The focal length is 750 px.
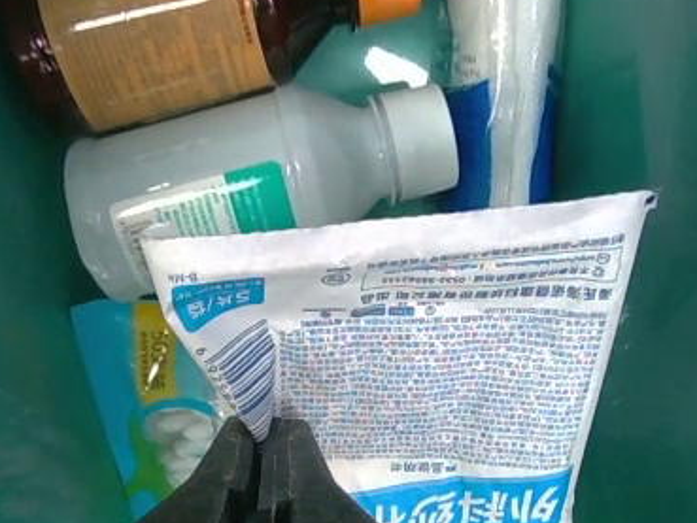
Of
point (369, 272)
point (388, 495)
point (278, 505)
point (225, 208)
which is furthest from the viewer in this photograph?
point (225, 208)

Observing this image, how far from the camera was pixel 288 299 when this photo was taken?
0.425 feet

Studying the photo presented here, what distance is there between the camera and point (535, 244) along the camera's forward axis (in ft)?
0.426

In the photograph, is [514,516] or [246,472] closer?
[246,472]

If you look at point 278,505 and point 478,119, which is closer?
point 278,505

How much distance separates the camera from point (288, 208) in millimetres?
187

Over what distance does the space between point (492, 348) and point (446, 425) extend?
0.020 meters

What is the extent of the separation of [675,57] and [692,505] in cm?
9.9

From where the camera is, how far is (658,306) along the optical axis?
0.180 metres

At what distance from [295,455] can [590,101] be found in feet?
0.429

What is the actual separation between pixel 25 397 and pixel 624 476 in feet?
0.525

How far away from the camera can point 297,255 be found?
0.399 feet

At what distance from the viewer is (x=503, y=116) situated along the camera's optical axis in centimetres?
20.0

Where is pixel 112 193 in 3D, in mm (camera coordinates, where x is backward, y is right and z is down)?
(-182, -58, -17)

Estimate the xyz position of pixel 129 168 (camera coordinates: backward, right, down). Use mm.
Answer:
(-185, -55, -23)

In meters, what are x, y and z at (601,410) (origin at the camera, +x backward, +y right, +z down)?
(-0.219, 0.074, 0.044)

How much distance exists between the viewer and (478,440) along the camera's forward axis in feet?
0.494

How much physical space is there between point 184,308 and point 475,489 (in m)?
0.077

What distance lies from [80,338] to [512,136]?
132 mm

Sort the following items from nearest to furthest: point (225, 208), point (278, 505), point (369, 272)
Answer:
point (278, 505) < point (369, 272) < point (225, 208)

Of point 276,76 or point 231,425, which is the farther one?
point 276,76

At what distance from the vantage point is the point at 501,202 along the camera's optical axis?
0.678 feet

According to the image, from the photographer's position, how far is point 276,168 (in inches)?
7.26
